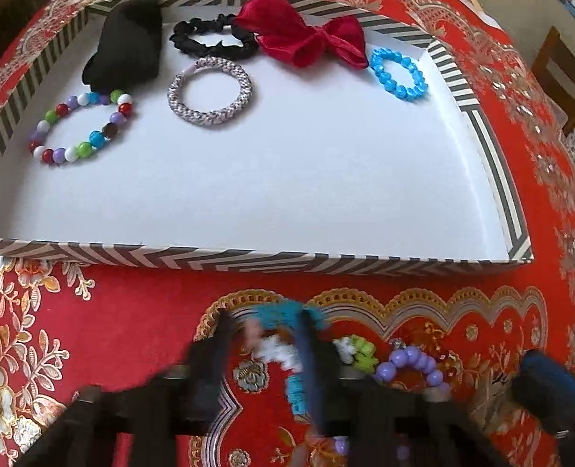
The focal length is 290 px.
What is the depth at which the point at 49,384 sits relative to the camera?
9.4 centimetres

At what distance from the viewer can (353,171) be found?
0.544 feet

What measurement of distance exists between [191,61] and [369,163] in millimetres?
145

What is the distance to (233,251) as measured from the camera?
96 millimetres

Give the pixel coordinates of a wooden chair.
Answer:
(565,76)

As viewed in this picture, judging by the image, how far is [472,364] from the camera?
0.141 metres

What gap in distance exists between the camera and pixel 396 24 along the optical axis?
204mm

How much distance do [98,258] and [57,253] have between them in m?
0.021

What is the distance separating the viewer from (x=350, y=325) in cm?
13.6

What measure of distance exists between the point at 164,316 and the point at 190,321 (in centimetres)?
1.2

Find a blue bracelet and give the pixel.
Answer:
[399,74]

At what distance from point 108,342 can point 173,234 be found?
0.063m

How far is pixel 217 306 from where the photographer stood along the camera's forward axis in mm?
127

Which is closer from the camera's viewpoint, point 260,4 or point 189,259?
point 189,259

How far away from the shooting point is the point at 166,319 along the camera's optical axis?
120 millimetres

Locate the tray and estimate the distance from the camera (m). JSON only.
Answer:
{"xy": [219, 259], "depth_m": 0.102}

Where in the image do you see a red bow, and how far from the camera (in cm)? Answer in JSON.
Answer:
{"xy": [303, 34], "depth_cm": 17.9}

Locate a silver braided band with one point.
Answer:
[209, 90]

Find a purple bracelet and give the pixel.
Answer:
[411,364]

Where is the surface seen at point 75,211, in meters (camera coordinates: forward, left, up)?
(0.125, 0.114, 0.014)

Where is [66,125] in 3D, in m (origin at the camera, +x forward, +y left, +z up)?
(0.140, 0.144, 0.076)

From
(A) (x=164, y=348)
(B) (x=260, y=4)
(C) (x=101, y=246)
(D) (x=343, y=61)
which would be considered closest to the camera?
(C) (x=101, y=246)

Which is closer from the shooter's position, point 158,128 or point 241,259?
point 241,259
